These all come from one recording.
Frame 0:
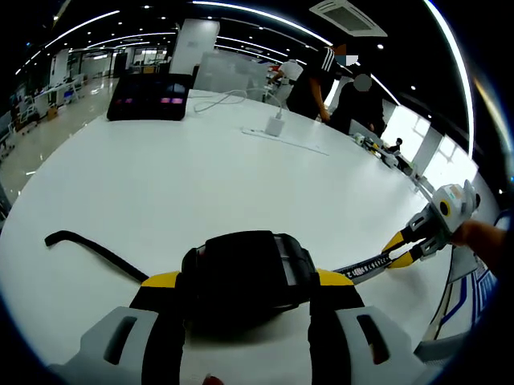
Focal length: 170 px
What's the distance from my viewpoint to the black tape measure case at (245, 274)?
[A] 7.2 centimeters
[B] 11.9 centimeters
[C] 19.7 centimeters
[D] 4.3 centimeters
A
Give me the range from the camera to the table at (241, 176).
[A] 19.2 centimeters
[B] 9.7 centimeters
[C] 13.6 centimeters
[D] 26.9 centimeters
D
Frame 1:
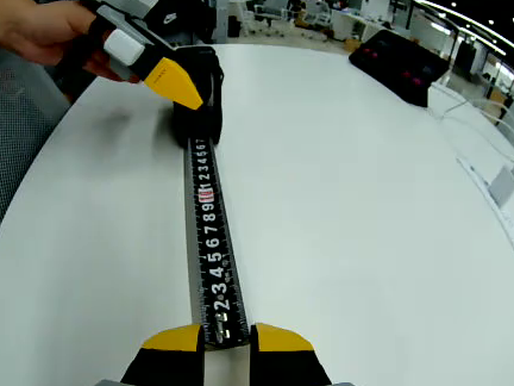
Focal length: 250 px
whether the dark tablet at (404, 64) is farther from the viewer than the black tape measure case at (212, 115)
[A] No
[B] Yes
B
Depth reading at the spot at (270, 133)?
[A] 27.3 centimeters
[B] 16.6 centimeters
A
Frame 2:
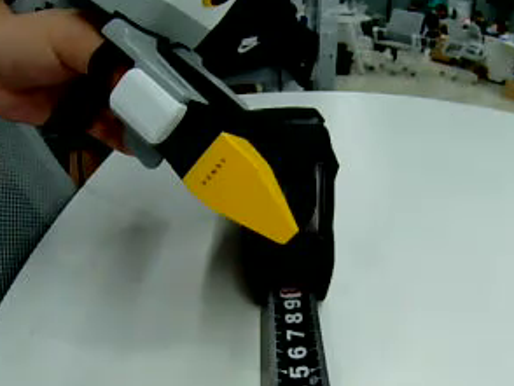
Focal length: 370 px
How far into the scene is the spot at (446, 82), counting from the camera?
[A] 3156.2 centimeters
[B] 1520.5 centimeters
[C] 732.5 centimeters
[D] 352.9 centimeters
D
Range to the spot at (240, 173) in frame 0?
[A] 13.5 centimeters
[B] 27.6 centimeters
B
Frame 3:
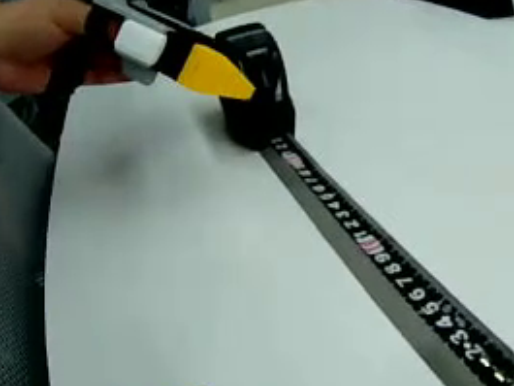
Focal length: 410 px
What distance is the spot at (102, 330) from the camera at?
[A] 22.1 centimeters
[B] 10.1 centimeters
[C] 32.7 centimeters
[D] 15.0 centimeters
A
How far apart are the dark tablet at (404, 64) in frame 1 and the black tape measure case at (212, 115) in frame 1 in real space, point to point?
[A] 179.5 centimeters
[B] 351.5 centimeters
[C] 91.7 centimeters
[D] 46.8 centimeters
D
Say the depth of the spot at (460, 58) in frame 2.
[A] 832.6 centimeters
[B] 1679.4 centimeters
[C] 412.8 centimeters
C
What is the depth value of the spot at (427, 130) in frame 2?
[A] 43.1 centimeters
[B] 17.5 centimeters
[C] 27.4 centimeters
A
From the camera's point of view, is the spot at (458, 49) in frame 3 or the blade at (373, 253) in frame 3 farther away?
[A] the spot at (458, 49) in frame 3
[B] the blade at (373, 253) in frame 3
A
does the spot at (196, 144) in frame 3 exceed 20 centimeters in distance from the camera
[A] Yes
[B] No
A
